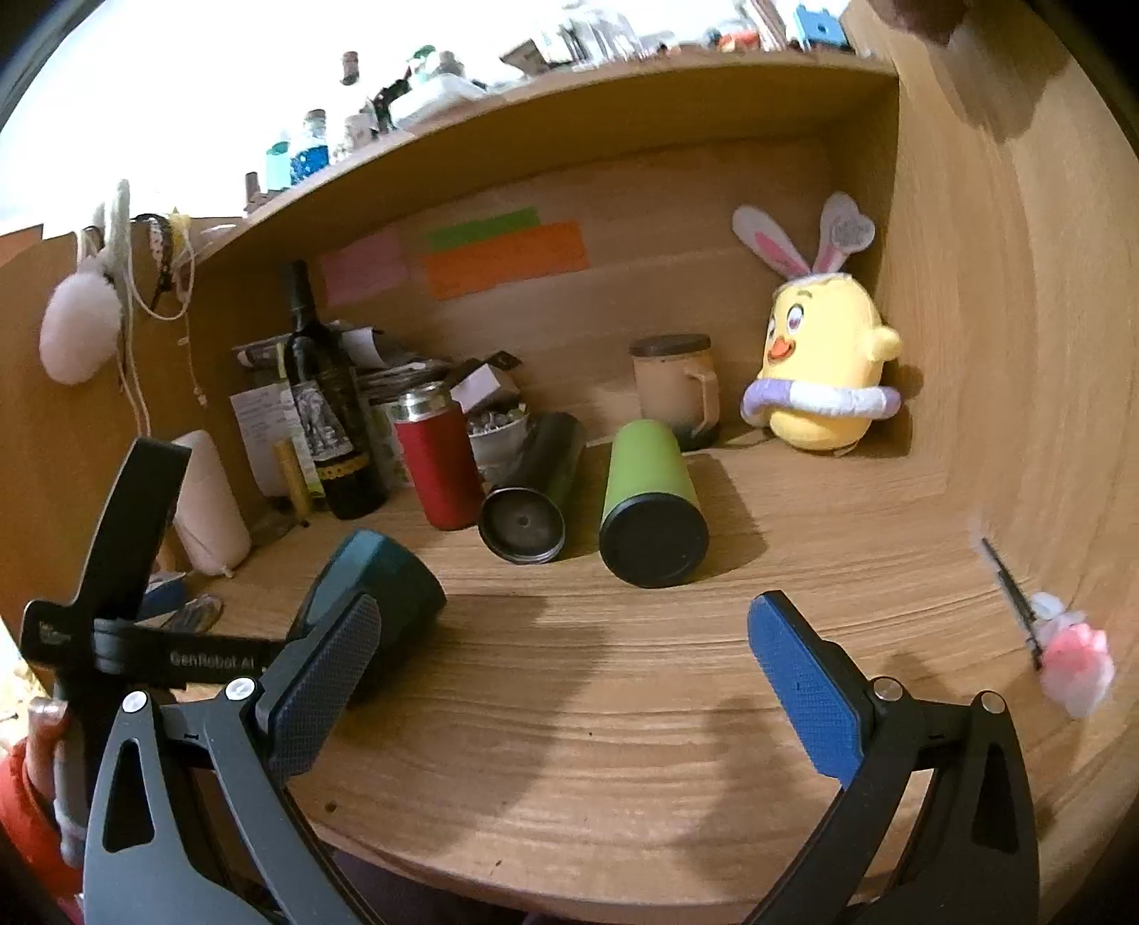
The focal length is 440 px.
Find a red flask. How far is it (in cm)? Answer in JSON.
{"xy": [428, 422], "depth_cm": 35.6}
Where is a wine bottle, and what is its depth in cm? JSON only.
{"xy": [318, 373], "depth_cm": 40.5}
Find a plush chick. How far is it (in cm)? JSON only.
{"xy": [828, 335], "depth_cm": 32.7}
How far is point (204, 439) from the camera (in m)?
0.356
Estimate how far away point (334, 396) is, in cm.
41.7
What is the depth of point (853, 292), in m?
0.317
